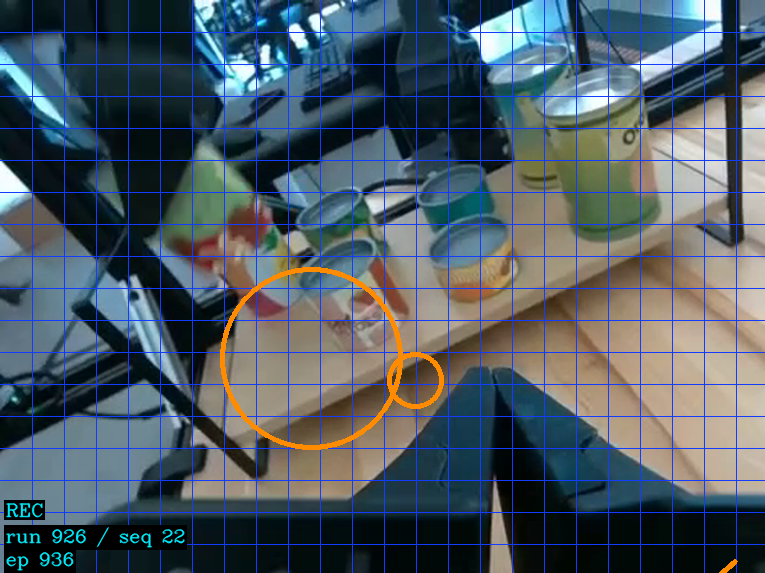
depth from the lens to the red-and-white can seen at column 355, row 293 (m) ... 0.367
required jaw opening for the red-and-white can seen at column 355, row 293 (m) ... 0.056
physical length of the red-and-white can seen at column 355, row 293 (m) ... 0.084
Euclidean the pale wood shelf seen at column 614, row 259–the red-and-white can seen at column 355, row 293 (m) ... 0.185
